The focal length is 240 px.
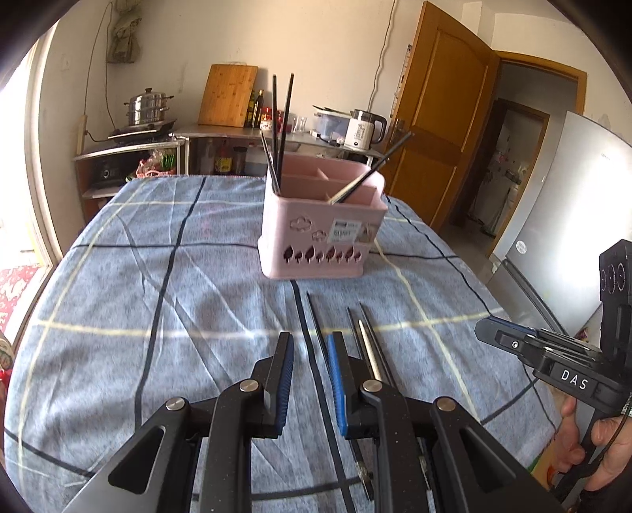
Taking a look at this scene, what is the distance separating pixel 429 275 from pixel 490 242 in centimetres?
358.0

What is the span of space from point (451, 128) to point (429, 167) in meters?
0.356

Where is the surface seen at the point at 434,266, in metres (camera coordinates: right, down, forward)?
(0.229, -0.019, 0.419)

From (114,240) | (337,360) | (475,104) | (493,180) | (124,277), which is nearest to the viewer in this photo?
(337,360)

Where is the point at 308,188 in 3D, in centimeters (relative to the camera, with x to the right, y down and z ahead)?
(-0.6, -10.8, 28.7)

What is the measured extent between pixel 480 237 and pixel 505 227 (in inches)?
31.91

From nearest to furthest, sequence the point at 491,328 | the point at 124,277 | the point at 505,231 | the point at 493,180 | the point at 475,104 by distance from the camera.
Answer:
the point at 491,328
the point at 124,277
the point at 475,104
the point at 505,231
the point at 493,180

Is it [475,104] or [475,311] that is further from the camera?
[475,104]

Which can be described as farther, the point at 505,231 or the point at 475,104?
the point at 505,231

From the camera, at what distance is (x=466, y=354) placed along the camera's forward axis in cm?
26.7

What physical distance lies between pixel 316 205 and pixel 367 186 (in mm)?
99

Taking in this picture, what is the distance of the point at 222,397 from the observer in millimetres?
70

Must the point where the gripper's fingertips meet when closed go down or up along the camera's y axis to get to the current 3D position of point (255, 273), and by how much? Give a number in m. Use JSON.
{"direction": "up", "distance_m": 0.039}

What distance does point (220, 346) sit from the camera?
21.6 centimetres

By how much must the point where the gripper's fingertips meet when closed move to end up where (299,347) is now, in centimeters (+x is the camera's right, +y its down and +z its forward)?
(-1.3, 3.7, 10.7)

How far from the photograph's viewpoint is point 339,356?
0.322 feet

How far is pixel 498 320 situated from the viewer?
153mm

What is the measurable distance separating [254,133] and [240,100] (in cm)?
36.5

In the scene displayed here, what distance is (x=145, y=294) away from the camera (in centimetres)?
23.6

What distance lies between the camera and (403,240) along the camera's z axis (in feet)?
1.526

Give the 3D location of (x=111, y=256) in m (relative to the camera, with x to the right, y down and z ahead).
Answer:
(-0.292, -0.029, 0.261)

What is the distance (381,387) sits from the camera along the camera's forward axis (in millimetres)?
77

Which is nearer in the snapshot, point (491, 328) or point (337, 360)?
point (337, 360)

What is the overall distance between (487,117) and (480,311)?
186.9cm

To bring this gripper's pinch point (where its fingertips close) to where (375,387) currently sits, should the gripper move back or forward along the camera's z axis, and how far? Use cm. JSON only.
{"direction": "back", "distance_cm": 5.4}

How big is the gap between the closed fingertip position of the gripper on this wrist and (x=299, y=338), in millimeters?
120

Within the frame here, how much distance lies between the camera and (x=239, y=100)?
116.5 centimetres
